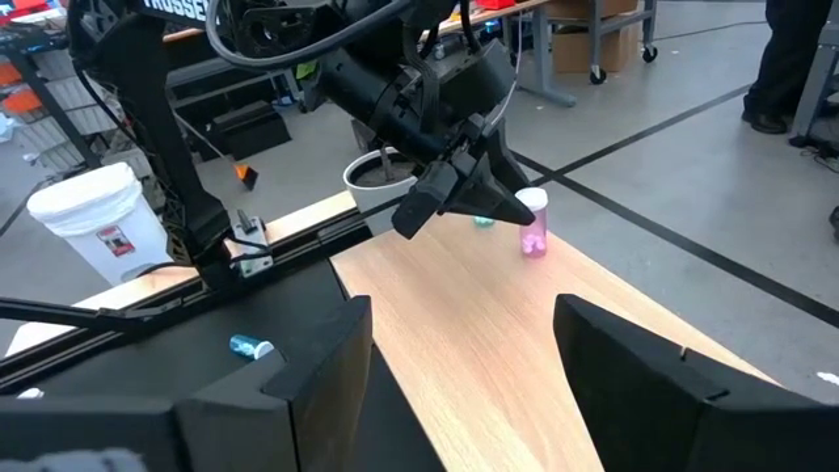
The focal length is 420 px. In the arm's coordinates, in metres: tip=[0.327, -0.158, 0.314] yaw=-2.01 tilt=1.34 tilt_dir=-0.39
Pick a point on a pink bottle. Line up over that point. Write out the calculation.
Pink bottle: at (532, 230)
Going straight down, the gripper lands: below the image
Offset right in the image ~ 0.058 m
Offset up in the image ~ 0.232 m
Image right, in the arm's axes = (cos(yaw), sin(yaw)) = (cos(-2.01), sin(-2.01)) = (-0.425, -0.905)
Image up, in the arm's axes = (-sin(yaw), cos(yaw)) = (0.905, -0.425)
Move = offset right * image right + offset up * image up = 0.058 * (-0.425, -0.905) + 0.232 * (0.905, -0.425) = (0.185, -0.151) m
New position = tip + move = (0.327, -0.158) + (0.185, -0.151) = (0.512, -0.309) m
Distance to move = sqrt(0.185**2 + (-0.151)**2) = 0.239 m
Already lined up (within 0.02 m)? 0.239 >= 0.02, so no
